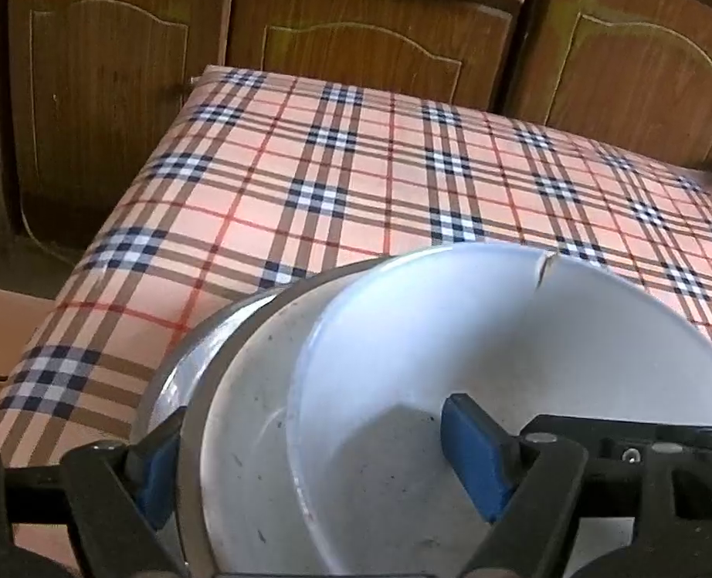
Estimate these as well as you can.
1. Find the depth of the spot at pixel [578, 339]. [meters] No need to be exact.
0.16 m
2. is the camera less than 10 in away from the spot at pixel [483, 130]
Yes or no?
No
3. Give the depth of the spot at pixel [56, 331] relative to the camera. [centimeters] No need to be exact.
25 cm
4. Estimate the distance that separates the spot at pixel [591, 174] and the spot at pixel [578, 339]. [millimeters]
409 mm
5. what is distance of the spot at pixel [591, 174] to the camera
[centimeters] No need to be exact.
52 cm
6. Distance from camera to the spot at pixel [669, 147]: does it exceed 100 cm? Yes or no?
No
